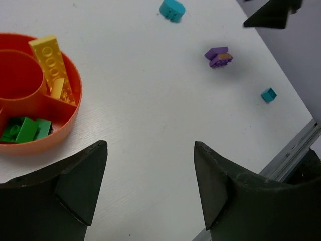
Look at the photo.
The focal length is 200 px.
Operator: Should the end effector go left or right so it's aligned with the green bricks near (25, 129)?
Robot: Left
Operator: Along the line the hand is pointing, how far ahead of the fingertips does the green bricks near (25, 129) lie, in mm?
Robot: About 58 mm
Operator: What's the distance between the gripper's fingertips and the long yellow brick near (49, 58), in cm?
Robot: About 20.3 cm
